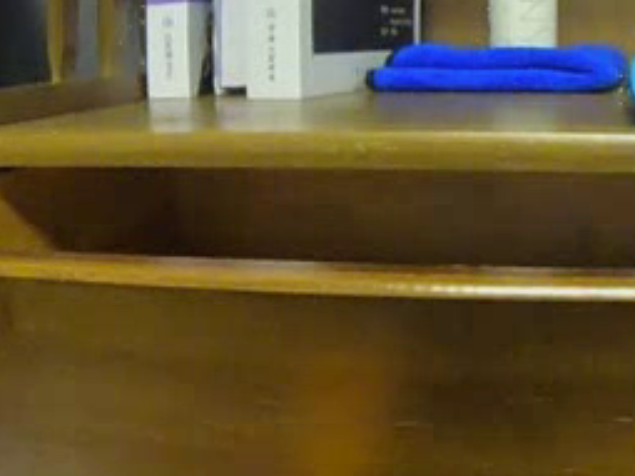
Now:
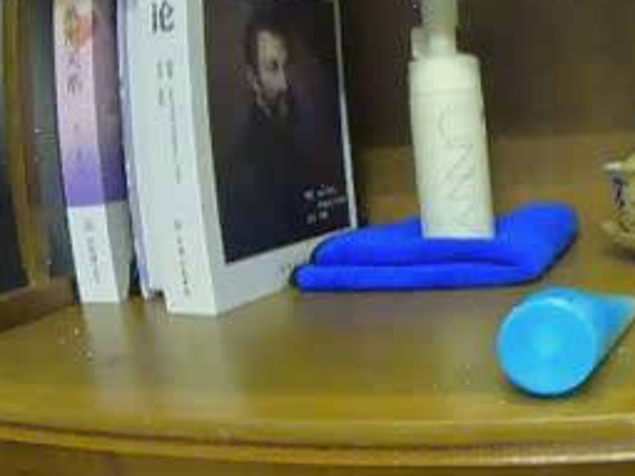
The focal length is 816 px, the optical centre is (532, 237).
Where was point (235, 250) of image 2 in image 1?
[321, 43]
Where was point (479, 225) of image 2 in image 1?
[548, 43]
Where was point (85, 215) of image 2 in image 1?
[166, 13]
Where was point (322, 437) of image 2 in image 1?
[454, 147]
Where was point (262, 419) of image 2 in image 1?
[393, 134]
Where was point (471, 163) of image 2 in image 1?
out of view
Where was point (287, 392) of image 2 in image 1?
[405, 127]
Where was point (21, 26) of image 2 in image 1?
out of view
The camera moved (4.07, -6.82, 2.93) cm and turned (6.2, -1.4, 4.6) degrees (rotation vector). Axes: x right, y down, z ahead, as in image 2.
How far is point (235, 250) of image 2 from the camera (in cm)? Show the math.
In image 1: (321, 43)
Lens distortion: too large to triangulate
Estimated depth ≈ 39.3 cm
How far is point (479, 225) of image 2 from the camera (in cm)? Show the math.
In image 1: (548, 43)
Lens distortion: too large to triangulate
Estimated depth ≈ 46.0 cm
